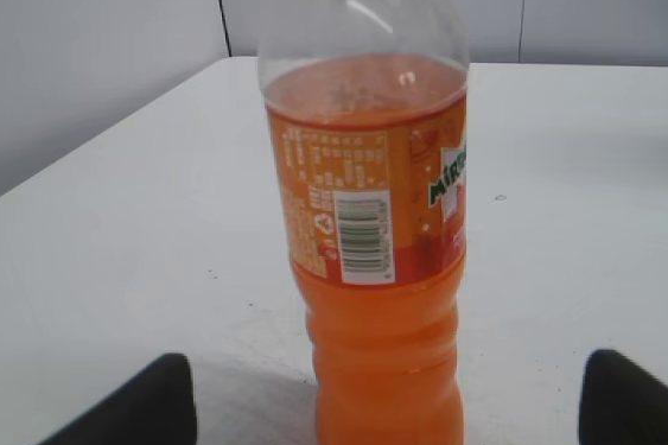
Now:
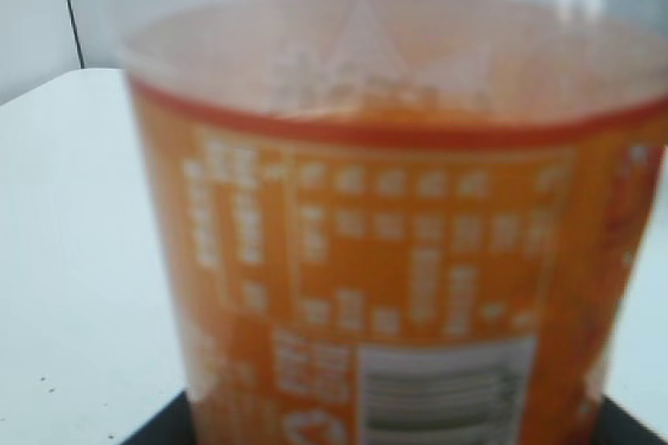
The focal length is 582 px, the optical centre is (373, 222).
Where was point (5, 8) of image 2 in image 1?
[171, 12]
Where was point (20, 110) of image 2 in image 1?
[184, 93]
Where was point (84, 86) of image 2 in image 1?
[229, 71]
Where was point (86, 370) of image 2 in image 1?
[236, 268]
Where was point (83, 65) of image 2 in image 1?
[230, 55]
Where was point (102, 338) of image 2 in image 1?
[246, 250]
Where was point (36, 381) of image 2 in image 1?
[207, 272]
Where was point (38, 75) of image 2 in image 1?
[195, 64]
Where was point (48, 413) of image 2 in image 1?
[215, 290]
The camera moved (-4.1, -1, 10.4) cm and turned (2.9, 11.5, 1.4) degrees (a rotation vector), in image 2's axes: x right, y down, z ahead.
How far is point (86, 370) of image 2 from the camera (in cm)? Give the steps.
Same point in image 1: (236, 268)
Lens distortion: small
Without the rotation = (236, 268) rotated by (-2.9, -11.5, -1.4) degrees = (105, 307)
Disparity in y = 307 - 370 = -63 px
Pixels from centre = 307 - 222 = 85 px
Depth = (focal length * move down - pixels from centre * move ahead) / disparity = (582 * (-1) - 85 * 10.4) / (-63) = (-582 - 884) / (-63) = -1466 / (-63) = 23.3 cm
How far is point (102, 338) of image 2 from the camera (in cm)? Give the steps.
Same point in image 1: (246, 250)
Lens distortion: small
Without the rotation = (246, 250) rotated by (-2.9, -11.5, -1.4) degrees = (117, 287)
Disparity in y = 287 - 338 = -51 px
Pixels from centre = 287 - 222 = 65 px
Depth = (focal length * move down - pixels from centre * move ahead) / disparity = (582 * (-1) - 65 * 10.4) / (-51) = (-582 - 676) / (-51) = -1258 / (-51) = 24.7 cm
